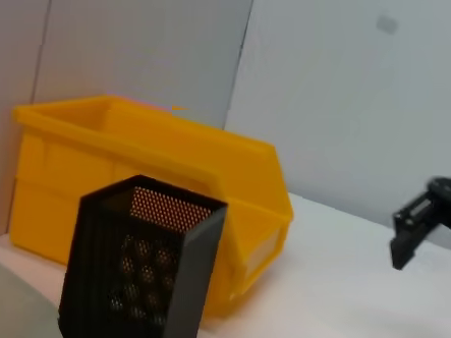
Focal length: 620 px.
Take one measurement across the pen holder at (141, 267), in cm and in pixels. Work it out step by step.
Physical size: about 9.5 cm
Edge pixels: (70, 250), (210, 278)
Size in the image = sqrt((210 - 70)^2 + (278 - 250)^2) = 143 px
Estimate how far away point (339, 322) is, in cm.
53.4
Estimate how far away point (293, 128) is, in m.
0.885
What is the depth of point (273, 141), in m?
0.893
